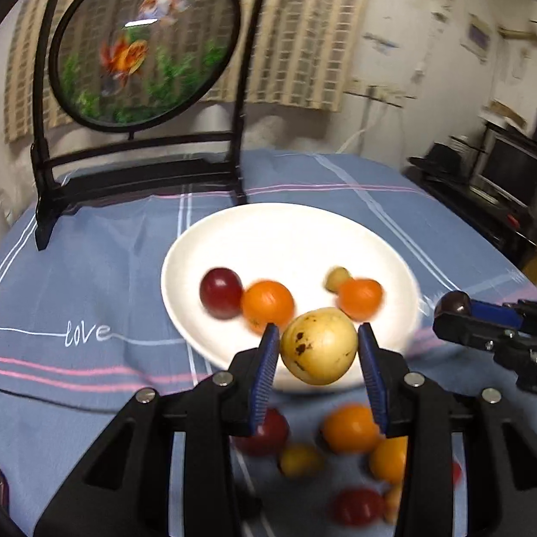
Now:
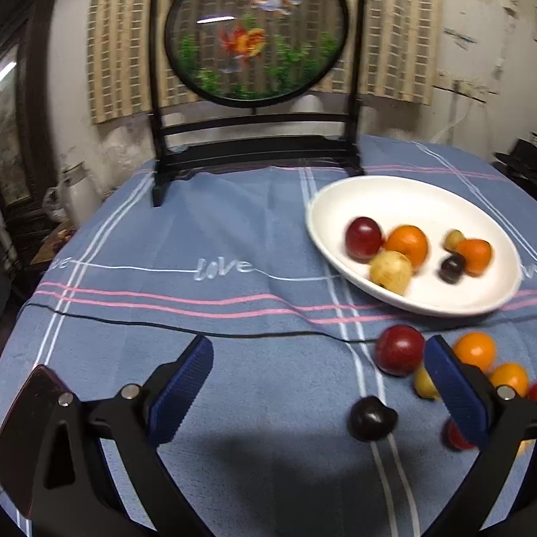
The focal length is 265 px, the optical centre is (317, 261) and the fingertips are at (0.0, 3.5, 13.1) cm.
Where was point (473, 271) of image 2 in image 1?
[357, 318]
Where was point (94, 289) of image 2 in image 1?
out of view
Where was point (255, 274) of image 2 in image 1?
[112, 341]
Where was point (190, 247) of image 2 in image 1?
[62, 305]
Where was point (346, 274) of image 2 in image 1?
[191, 347]
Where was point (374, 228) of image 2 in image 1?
[230, 281]
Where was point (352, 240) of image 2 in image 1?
[208, 295]
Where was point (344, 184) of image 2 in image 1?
[211, 221]
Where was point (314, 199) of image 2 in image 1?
[173, 244]
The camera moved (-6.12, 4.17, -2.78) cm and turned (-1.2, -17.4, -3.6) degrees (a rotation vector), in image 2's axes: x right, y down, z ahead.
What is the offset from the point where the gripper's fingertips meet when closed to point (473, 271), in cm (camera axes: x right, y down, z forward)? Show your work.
In image 1: (357, 318)
Lens distortion: noticeable, but triangulation still works here
Corrected for the turn = (357, 318) rotated by (1.2, 17.4, 3.6) degrees = (442, 323)
Parallax in y = 323 - 271 = 52 px
Pixels from centre = 323 - 261 = 62 px
Depth = (focal length * move down - pixels from centre * move ahead) / parallax = (265 * 4.17 - 62 * (-2.78)) / 52 = (1105.05 - (-172.36)) / 52 = 1277.41 / 52 = 24.6 cm
Right of the camera ~ 16.6 cm
Down from the camera ~ 1.1 cm
Offset = (right, down, depth) - fingertips = (16.6, 1.1, 24.6) - (0.0, 3.5, 13.1) = (16.6, -2.4, 11.5) cm
Between the fingers? no
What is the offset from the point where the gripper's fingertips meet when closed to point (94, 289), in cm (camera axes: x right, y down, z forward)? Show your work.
In image 1: out of view, so can't triangulate
Estimated depth ~ 20.7 cm
Right of the camera ~ -23.8 cm
Down from the camera ~ 3.0 cm
Offset = (right, down, depth) - fingertips = (-23.8, 3.0, 20.7) - (0.0, 3.5, 13.1) = (-23.8, -0.5, 7.6) cm
Between the fingers? no
